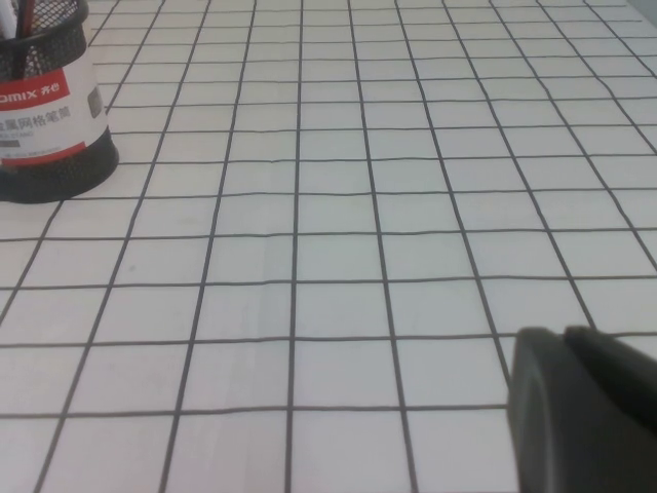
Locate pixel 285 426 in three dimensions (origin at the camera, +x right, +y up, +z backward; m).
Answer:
(-0.014, -0.071, -0.255)

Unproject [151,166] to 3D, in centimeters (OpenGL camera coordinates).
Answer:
(-11.0, 5.7, -40.7)

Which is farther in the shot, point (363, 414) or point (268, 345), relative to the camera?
point (268, 345)

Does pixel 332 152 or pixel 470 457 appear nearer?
pixel 470 457

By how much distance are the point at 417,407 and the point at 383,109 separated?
26.4cm

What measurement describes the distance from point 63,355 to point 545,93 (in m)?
0.383

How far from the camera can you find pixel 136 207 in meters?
0.373

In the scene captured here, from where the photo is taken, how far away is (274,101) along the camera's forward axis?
1.557 feet

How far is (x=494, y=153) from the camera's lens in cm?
41.1

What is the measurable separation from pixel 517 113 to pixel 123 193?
11.04 inches

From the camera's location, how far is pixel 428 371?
0.904 ft

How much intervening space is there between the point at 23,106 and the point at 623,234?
33.5 centimetres

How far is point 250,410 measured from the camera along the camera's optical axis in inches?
10.30

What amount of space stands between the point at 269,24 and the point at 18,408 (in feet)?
1.450

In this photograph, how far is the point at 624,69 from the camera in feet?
1.650

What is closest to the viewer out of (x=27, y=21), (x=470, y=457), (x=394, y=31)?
(x=470, y=457)

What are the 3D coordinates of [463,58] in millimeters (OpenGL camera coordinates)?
(121, 165, -526)

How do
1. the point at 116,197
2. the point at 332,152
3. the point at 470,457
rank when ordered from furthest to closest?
1. the point at 332,152
2. the point at 116,197
3. the point at 470,457

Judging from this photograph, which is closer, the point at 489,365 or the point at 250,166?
the point at 489,365

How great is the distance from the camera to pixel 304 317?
11.86 inches

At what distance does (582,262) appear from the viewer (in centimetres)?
32.8

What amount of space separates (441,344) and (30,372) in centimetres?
18.6

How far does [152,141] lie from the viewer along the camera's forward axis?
432 mm
